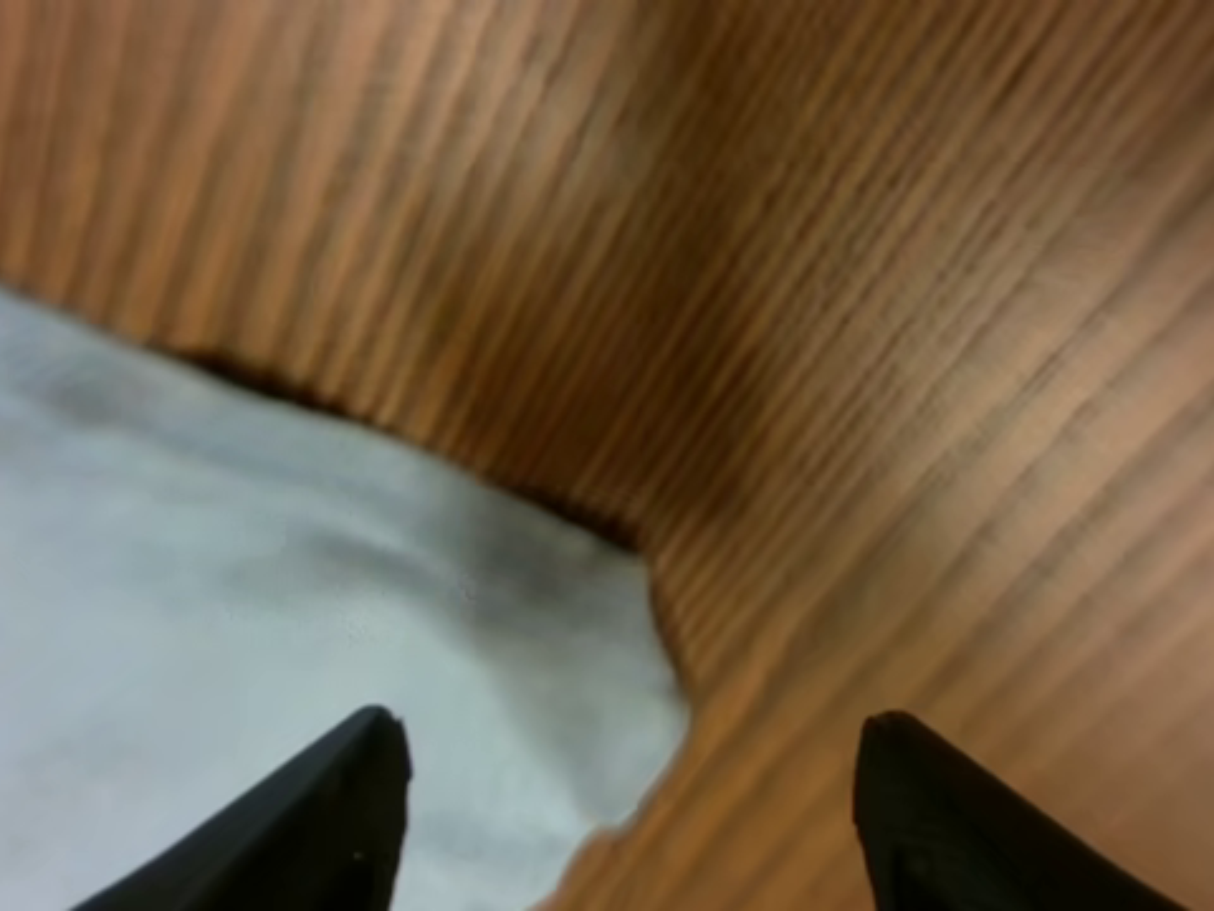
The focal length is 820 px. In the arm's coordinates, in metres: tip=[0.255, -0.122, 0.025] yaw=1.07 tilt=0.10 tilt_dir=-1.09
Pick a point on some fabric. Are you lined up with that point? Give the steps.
Fabric: pixel (158, 570)
Where the gripper would land: (643, 569)
Error right in the image ≈ -0.079 m
Error up in the image ≈ -0.004 m
Image right, in the arm's axes = (cos(yaw), sin(yaw)) = (cos(1.07), sin(1.07)) = (0.480, 0.877)
Image up, in the arm's axes = (-sin(yaw), cos(yaw)) = (-0.877, 0.480)
Move = error right × image right + error up × image up = -0.079 × (0.480, 0.877) + (-0.004) × (-0.877, 0.480) = (-0.034, -0.071) m
Goal = tip + move = (0.255, -0.122) + (-0.034, -0.071) = (0.221, -0.193) m
Distance to move = √((-0.034)² + (-0.071)²) = 0.079 m
Lined up (within 0.02 m)? 0.079 ≥ 0.02, so no
